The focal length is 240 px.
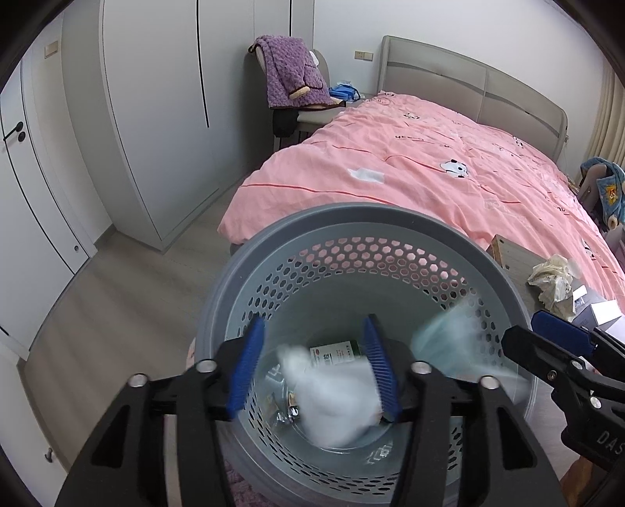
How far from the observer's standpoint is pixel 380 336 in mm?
99

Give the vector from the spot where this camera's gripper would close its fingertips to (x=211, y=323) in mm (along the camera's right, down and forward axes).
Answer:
(-63, 1, 4)

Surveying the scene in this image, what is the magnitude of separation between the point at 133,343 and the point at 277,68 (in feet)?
4.772

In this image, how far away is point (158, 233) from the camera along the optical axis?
99.0 centimetres

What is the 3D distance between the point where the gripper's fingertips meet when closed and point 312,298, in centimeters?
15.2

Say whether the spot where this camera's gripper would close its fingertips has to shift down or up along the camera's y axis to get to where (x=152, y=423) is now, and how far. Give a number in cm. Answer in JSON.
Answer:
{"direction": "down", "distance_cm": 1.7}

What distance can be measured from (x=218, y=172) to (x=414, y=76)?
1.737 m

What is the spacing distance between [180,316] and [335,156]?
2.675 feet

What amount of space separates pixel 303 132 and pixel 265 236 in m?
1.270

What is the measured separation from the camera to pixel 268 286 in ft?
0.703

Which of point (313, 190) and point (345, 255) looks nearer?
point (345, 255)

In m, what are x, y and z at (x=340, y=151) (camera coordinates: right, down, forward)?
(0.068, -0.292, 0.558)

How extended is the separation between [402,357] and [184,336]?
0.917 metres

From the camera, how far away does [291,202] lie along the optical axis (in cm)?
44.6

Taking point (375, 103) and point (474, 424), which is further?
point (375, 103)

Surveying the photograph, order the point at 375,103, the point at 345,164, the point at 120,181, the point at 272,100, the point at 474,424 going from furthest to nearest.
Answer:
the point at 375,103
the point at 272,100
the point at 120,181
the point at 345,164
the point at 474,424

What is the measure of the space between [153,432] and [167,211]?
3.978 feet

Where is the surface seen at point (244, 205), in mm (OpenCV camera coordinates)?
(-150, -132, 495)

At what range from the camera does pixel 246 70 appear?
1.047 metres

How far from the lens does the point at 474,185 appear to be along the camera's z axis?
0.476 metres

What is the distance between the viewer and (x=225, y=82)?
968mm

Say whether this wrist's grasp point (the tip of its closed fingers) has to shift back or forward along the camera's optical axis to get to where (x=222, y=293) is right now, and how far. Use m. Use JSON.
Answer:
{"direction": "forward", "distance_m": 0.020}

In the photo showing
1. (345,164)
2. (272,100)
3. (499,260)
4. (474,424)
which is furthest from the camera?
(272,100)

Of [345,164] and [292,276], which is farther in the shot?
[345,164]

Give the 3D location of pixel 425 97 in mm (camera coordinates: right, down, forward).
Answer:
(936, -1418, 1481)

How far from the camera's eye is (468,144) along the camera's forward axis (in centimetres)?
80.5

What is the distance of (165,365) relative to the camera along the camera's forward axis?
0.711 meters
